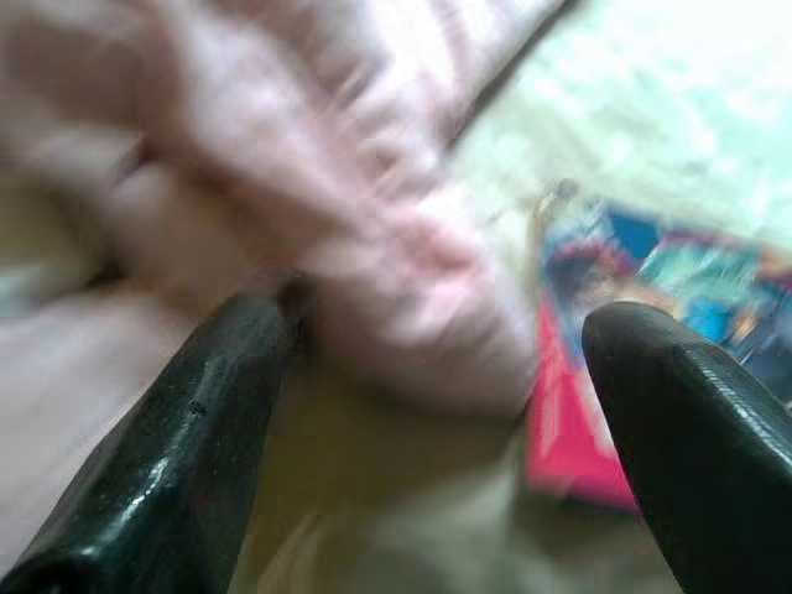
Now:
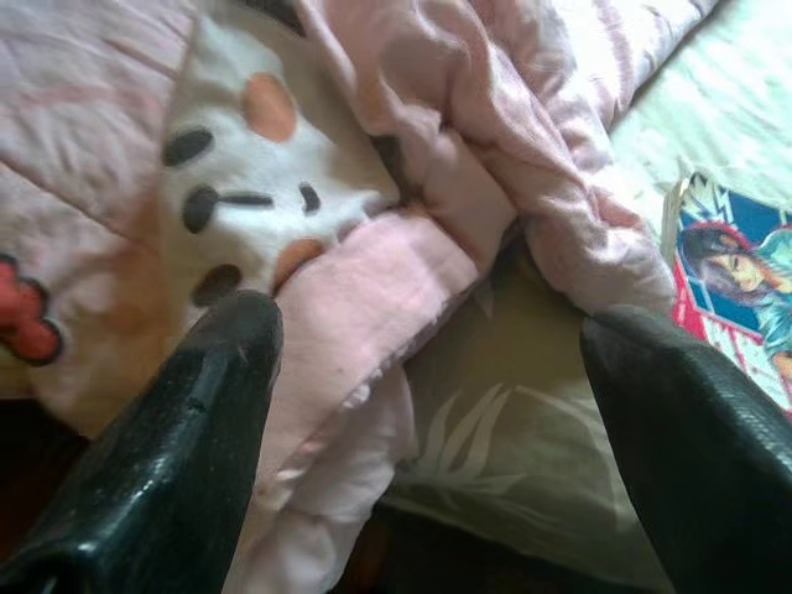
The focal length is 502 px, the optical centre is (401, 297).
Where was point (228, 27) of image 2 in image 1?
out of view
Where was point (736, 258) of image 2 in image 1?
[616, 284]
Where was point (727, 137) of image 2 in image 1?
[597, 137]
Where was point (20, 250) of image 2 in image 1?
out of view
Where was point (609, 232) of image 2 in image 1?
[430, 287]
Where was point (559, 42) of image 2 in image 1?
[355, 29]
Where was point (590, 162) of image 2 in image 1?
[411, 186]
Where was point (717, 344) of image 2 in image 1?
[599, 411]
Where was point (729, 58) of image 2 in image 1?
[594, 47]
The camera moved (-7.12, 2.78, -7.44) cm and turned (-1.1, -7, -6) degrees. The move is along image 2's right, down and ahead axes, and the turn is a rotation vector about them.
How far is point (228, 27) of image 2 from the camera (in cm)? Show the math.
Same point in image 1: out of view, so can't triangulate
Depth ≈ 21.7 cm
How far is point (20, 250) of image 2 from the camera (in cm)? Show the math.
Same point in image 1: out of view, so can't triangulate
Depth ≈ 23.8 cm
